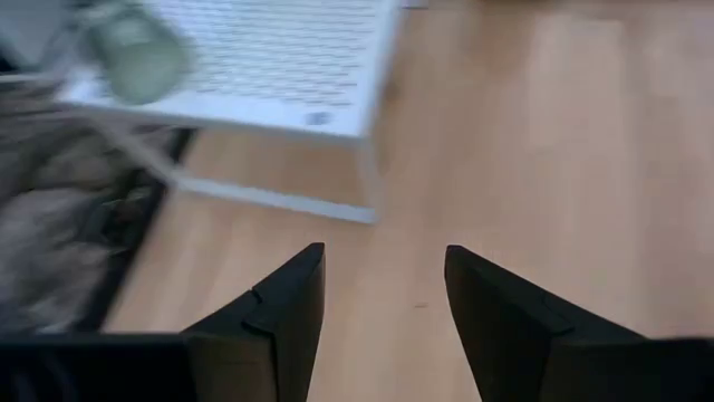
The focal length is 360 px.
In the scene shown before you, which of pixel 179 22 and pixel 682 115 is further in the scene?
pixel 682 115

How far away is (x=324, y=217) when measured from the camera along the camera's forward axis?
0.365 m

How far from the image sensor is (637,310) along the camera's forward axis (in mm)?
294

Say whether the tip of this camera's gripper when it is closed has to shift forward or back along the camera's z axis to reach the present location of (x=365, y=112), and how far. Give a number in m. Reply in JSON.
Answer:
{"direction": "forward", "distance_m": 0.112}

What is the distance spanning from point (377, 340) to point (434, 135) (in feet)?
0.703

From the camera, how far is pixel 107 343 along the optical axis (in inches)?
1.34

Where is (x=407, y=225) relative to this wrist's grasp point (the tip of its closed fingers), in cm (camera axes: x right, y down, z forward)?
(4.0, 0.6, 24.1)

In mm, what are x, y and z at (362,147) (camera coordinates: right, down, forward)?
(4, -32, 224)

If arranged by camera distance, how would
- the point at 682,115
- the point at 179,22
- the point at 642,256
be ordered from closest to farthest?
the point at 179,22 → the point at 642,256 → the point at 682,115

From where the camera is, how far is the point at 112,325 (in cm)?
34.8

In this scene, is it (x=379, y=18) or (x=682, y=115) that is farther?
(x=682, y=115)

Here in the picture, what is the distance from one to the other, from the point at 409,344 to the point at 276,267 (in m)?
0.142

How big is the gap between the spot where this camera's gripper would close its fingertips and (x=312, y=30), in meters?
0.207

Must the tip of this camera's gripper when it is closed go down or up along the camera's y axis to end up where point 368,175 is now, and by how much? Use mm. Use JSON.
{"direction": "up", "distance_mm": 36}

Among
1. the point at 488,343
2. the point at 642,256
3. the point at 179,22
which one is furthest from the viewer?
the point at 642,256

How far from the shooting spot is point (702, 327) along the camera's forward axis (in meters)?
0.284

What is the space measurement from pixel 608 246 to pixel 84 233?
1.550 feet

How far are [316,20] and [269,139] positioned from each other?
0.179 meters

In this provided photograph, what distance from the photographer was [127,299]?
35.6cm

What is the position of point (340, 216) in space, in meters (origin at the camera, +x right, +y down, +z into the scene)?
(-0.014, 0.016, 0.361)

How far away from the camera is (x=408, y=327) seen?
0.312 meters

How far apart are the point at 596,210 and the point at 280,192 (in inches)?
12.08

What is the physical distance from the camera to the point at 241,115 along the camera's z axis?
0.233m

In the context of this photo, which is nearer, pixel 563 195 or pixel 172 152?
pixel 563 195

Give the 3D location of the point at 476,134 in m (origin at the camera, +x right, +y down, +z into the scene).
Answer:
(0.129, -0.069, 0.381)

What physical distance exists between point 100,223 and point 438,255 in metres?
0.316

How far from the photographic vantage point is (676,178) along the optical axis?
335mm
